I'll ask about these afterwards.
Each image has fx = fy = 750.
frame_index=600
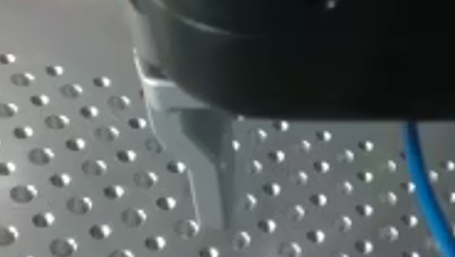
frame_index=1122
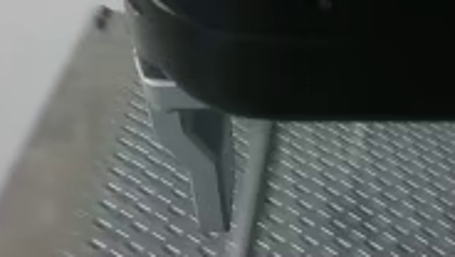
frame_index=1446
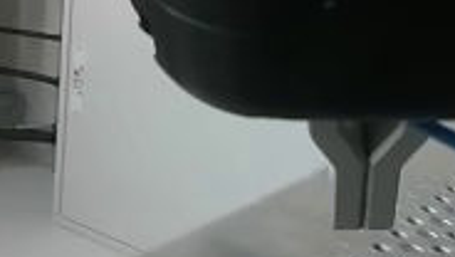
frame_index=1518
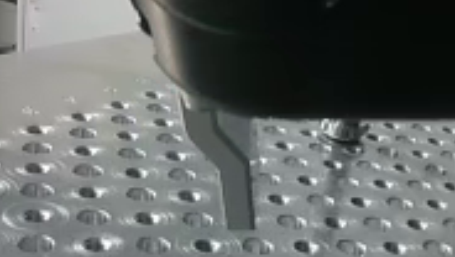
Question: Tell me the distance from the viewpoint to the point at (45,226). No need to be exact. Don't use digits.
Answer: Twenty centimetres

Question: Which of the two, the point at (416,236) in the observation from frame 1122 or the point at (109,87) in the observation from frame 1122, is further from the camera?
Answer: The point at (109,87) in the observation from frame 1122

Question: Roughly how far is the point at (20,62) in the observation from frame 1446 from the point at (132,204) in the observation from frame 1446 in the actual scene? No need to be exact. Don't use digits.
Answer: Sixty-one centimetres

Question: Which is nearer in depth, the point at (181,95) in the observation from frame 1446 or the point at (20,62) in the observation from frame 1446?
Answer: The point at (181,95) in the observation from frame 1446

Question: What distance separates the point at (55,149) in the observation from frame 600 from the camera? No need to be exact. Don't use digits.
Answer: Thirty centimetres

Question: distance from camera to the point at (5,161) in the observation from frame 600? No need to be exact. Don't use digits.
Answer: Twenty-nine centimetres

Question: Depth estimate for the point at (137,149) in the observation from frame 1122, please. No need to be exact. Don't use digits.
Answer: Fifty-two centimetres

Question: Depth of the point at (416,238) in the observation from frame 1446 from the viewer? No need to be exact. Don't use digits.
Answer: Thirty-two centimetres

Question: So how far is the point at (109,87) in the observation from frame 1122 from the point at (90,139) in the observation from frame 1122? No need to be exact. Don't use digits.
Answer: Nine centimetres

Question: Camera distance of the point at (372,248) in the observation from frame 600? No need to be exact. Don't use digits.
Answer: Twenty-nine centimetres

